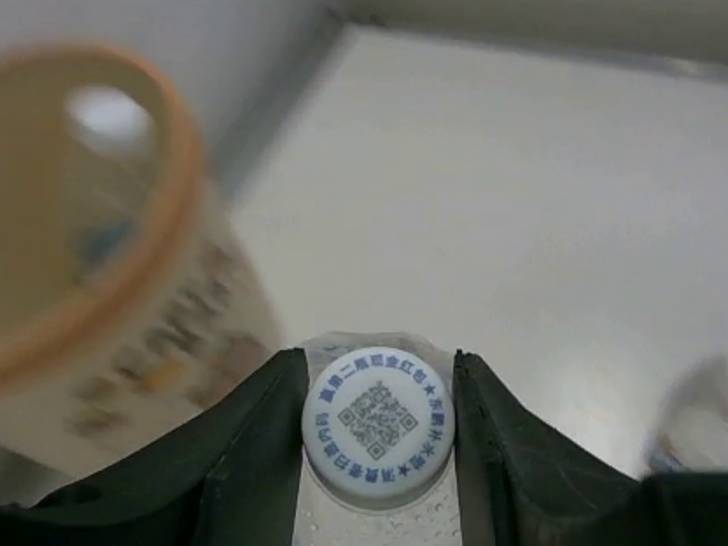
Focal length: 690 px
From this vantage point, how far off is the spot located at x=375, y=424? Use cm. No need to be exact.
13
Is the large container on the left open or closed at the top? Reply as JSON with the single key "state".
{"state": "open"}
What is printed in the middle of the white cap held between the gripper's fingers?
A grey QR code is printed in the middle of the cap, with blue characters around it.
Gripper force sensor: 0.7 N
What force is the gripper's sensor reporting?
0.7 N
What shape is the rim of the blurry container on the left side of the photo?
Round
